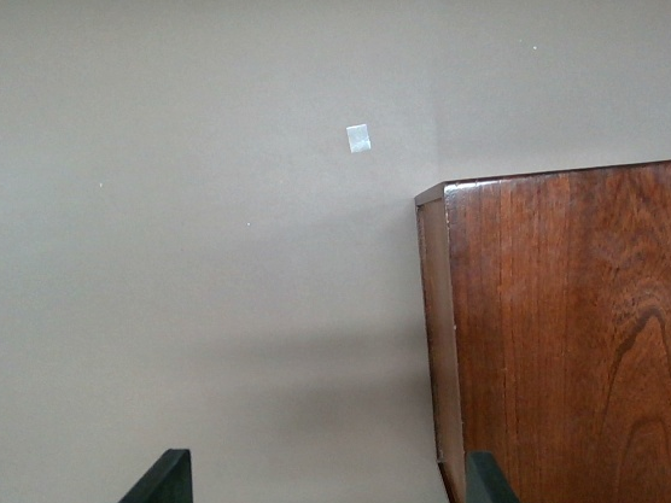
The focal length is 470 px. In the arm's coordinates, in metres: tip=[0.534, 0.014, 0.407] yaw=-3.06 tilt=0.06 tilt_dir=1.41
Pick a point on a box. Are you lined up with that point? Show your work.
Box: pixel (585, 352)
Spot straight below the gripper: (356, 286)
Error right in the picture ≈ 0.185 m
Error up in the picture ≈ -0.026 m
Picture right, in the arm's axes = (cos(yaw), sin(yaw)) = (cos(-3.06), sin(-3.06)) = (-0.997, -0.082)
Picture up, in the arm's axes = (-sin(yaw), cos(yaw)) = (0.082, -0.997)
Move = error right · picture right + error up · picture up = 0.185 · (-0.997, -0.082) + (-0.026) · (0.082, -0.997) = (-0.187, 0.011) m
Target = tip + move = (0.534, 0.014) + (-0.187, 0.011) = (0.347, 0.025) m
Distance to move = √((-0.187)² + 0.011²) = 0.187 m
Lined up (within 0.02 m)? 0.187 ≥ 0.02, so no
